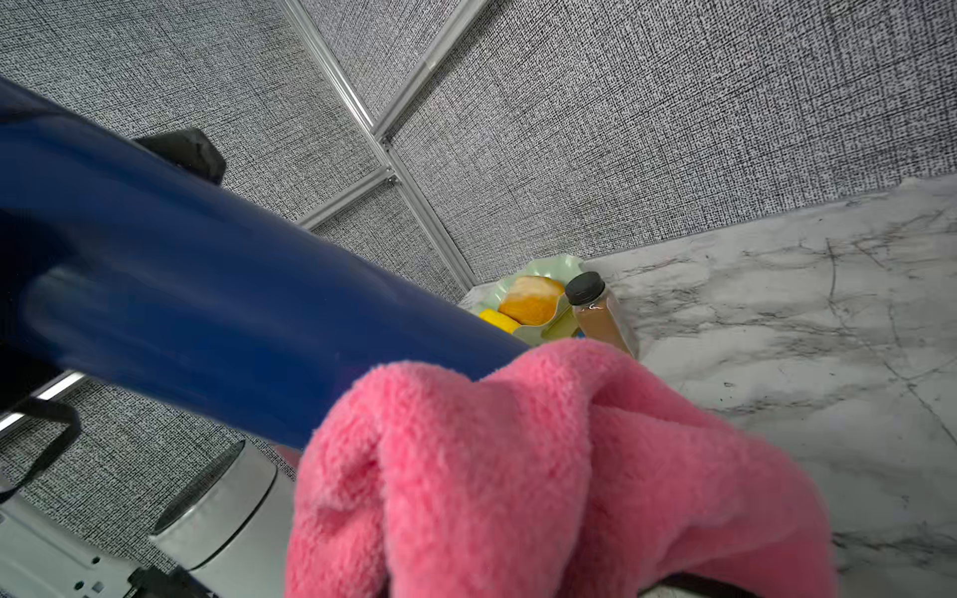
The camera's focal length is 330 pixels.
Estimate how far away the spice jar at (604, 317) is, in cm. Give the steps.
Actual size ~ 5.1 cm
Opposite edges: (581, 329), (623, 309)
Size in pixels = sqrt((623 - 581)**2 + (329 - 309)**2) = 47 px
Distance from the camera = focal length * actual size / size in pixels = 330 * 5.1 / 47 = 35.8 cm
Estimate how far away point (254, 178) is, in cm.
72.0
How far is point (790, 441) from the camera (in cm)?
24.9
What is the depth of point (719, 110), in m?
0.442
